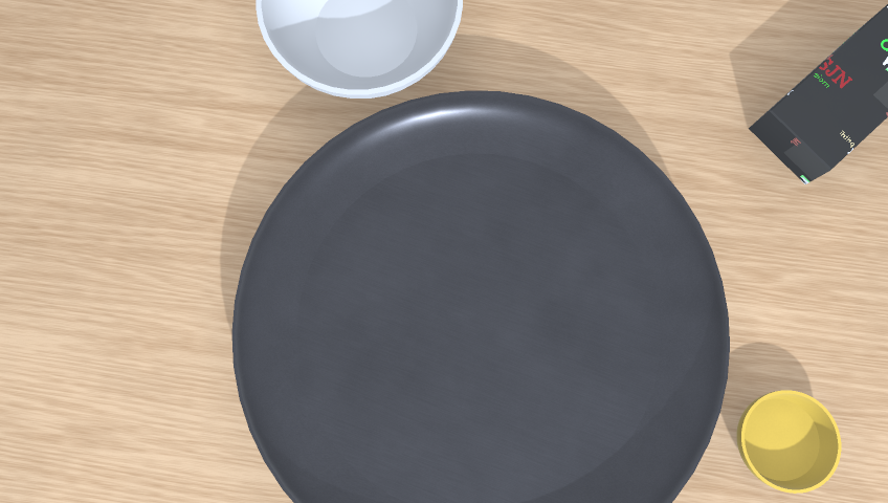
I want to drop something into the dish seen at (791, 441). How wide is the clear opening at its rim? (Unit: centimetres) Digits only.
4.8

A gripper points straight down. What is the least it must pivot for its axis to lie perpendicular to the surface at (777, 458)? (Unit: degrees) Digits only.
0

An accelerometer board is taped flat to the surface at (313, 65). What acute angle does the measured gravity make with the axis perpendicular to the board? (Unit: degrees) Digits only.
43

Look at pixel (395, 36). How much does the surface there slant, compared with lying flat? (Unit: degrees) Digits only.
0

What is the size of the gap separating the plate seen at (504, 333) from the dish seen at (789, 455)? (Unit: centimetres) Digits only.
1.8

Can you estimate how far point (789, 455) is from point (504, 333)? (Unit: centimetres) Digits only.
16.3

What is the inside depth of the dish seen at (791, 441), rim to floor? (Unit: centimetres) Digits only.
1.3

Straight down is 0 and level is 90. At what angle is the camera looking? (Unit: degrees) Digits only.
11

